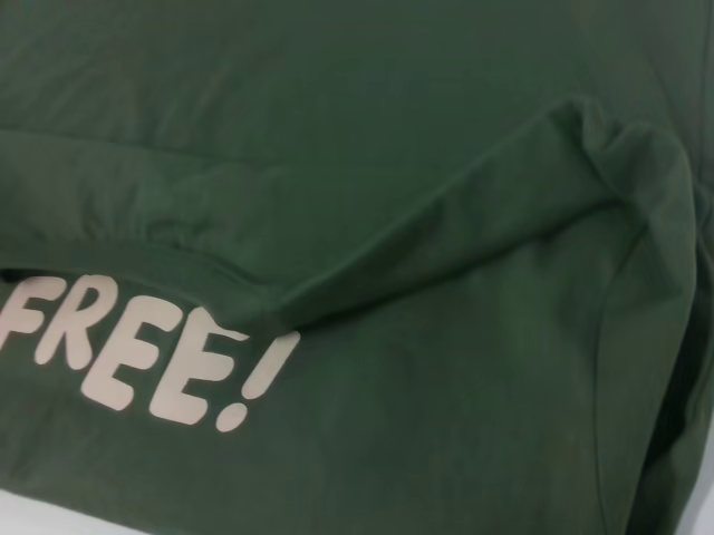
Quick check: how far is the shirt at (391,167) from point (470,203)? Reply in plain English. That's roughly 0.054 metres.
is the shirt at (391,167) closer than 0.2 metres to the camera no
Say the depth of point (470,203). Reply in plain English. I'd estimate 0.281 metres.
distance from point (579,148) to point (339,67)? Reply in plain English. Roughly 0.149 metres.
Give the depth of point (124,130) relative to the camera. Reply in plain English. I'd estimate 0.402 metres.
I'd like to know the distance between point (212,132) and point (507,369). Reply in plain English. Just about 0.218 metres.
